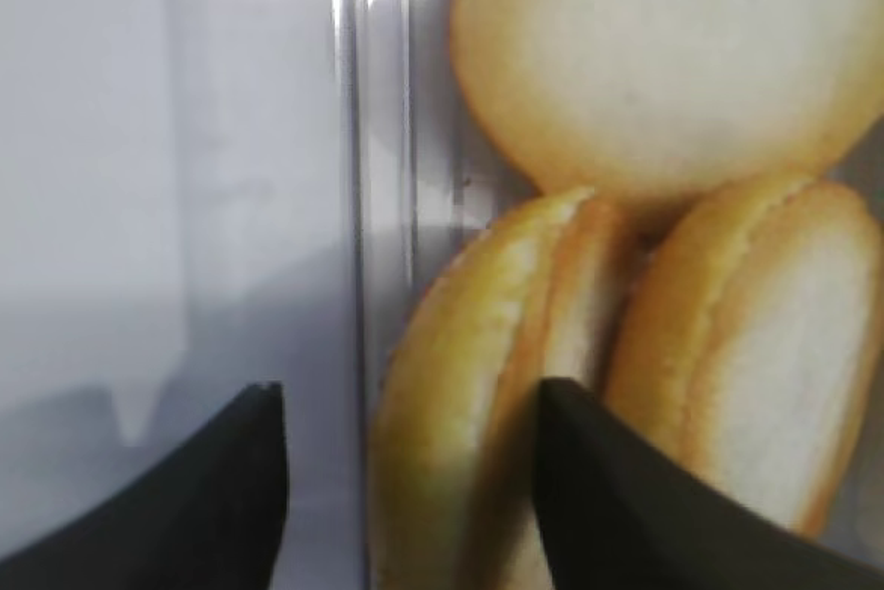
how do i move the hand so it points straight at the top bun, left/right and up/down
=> 4.9 centimeters to the right; 5.5 centimeters up
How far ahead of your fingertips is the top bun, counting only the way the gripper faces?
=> 4.9 centimeters
